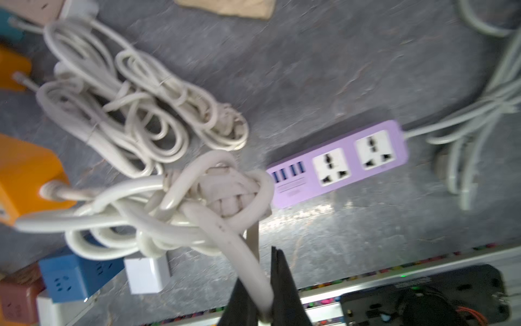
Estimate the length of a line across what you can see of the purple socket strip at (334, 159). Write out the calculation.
True size ~ 5.1 cm
Endpoints: (328, 142), (344, 186)
Apparent size = sqrt((344 - 328)**2 + (186 - 142)**2) = 47 px
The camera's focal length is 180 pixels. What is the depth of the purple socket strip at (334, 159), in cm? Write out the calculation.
Depth = focal length * true size / apparent size = 180 * 5.1 / 47 = 19.5 cm
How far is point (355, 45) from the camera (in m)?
0.223
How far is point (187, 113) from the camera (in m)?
0.225
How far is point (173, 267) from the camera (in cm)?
28.1
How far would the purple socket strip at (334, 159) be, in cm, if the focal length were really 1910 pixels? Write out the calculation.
Depth = focal length * true size / apparent size = 1910 * 5.1 / 47 = 207.3 cm
